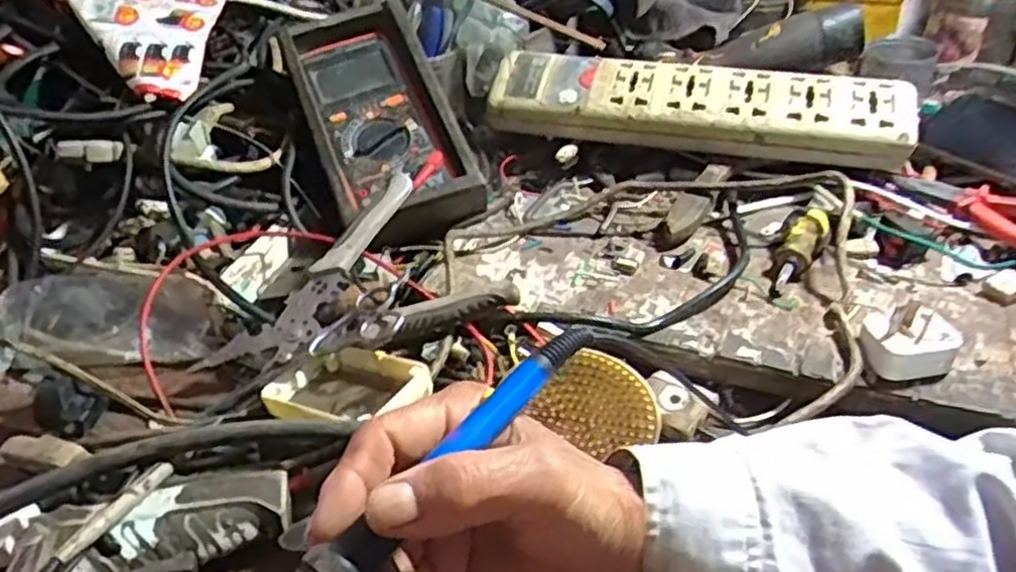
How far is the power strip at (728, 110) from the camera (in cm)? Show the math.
Edge pixels: (487, 93), (918, 126)
True size ≈ 36.3 cm
Apparent size = √((918 − 487)² + (126 − 93)²) = 432 px
Focal length ≈ 770 px
Distance = focal length × true size ÷ apparent size = 770 × 36.3 ÷ 432 = 64.7 cm
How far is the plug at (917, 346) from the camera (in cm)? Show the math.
Edge pixels: (859, 340), (963, 340)
True size ≈ 6.2 cm
Apparent size = 963 − 859 = 104 px
Distance = focal length × true size ÷ apparent size = 770 × 6.2 ÷ 104 = 45.9 cm
